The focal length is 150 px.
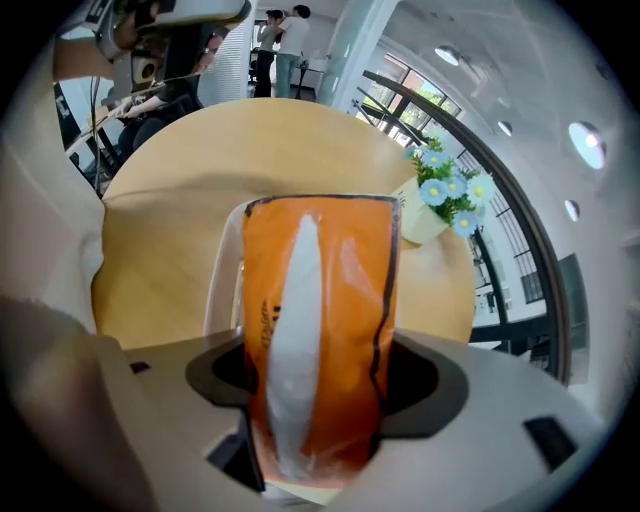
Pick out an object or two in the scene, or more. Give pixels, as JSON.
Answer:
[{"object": "orange packet", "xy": [317, 291]}]

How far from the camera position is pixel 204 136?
0.712ft

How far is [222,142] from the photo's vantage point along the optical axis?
227 mm

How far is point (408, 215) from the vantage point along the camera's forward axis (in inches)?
9.73

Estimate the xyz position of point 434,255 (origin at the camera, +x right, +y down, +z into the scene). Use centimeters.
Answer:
(24.8, 0.7, 28.3)

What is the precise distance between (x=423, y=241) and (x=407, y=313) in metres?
0.144

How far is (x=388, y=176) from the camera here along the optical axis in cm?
34.1

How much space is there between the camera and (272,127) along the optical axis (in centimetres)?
30.0

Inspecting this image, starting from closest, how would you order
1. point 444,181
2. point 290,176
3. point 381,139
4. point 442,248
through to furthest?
point 444,181, point 290,176, point 442,248, point 381,139

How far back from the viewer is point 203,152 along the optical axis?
0.664 feet

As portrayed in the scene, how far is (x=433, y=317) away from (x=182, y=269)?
1.263ft

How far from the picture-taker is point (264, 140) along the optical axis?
269mm

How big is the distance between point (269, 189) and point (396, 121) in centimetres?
114.8

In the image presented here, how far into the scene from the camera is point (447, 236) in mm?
328

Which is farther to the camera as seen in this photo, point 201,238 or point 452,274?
point 452,274

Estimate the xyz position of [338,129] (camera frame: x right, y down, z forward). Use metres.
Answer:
(0.055, -0.379, 0.386)

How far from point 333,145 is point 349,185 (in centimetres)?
15.0

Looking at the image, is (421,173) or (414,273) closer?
(421,173)
